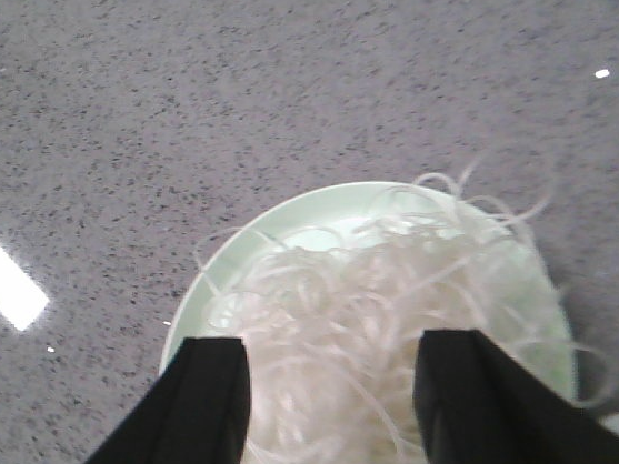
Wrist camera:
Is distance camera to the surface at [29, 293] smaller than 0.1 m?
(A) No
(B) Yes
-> (A)
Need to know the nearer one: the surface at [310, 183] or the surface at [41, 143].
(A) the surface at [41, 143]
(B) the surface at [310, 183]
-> (B)
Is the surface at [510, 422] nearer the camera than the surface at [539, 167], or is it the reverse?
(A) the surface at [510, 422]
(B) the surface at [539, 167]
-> (A)
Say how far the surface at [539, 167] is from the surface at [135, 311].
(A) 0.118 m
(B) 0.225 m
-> (B)
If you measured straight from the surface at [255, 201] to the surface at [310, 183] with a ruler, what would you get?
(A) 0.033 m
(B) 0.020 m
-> (A)
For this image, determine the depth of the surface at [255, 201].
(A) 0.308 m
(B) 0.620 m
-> (A)
